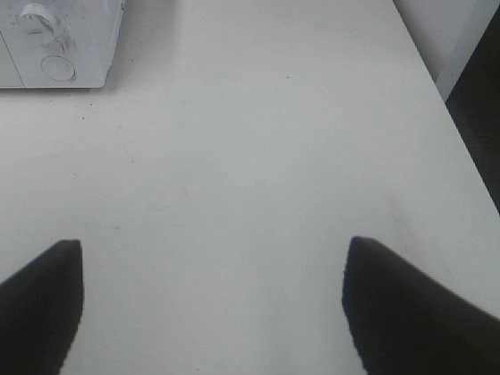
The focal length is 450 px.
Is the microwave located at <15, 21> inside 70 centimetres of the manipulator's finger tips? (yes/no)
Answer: Yes.
